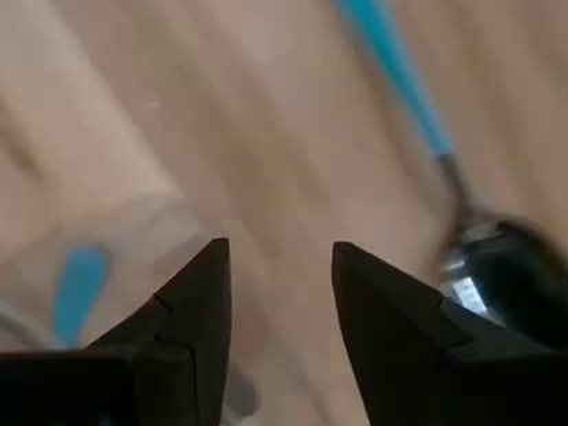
Prompt: The teal-handled black spoon at <506, 271> is the target. Which way does the teal handle at <374, 32> have to move in the image to reach it, right or left?
Response: right

Prompt: Ignoring left and right, is the teal handle at <374, 32> up or down from the teal-handled black spoon at <506, 271> in the picture?
Response: up

